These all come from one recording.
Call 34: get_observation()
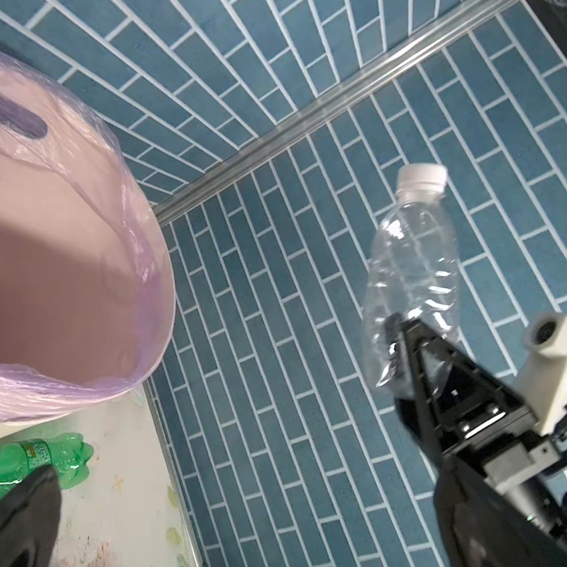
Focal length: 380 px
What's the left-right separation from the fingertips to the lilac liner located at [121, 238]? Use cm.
12.3 cm to the left.

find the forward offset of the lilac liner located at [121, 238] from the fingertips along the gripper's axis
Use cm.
About 29.9 cm along the axis.

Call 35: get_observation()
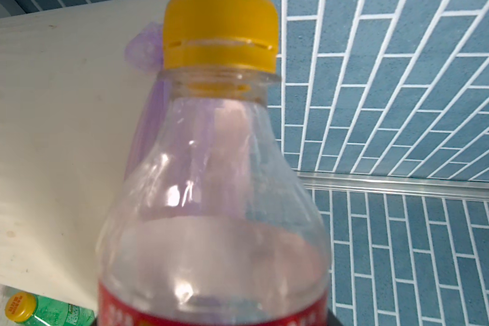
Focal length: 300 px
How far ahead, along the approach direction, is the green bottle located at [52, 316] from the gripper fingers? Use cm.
Estimated 20.4 cm.

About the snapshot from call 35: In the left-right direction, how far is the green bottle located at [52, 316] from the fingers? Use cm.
About 20.7 cm to the left, I think.

